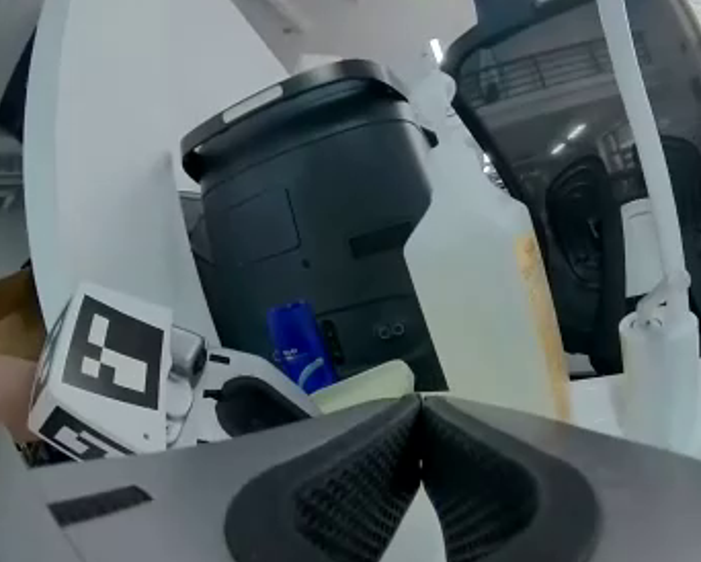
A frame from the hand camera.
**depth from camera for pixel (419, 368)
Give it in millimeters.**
570mm

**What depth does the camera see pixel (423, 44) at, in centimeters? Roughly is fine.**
461cm

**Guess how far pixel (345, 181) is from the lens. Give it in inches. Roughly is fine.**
22in

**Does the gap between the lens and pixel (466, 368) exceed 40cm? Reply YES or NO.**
NO

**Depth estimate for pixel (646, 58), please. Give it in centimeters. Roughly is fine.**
27cm

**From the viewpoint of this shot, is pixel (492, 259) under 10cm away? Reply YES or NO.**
NO

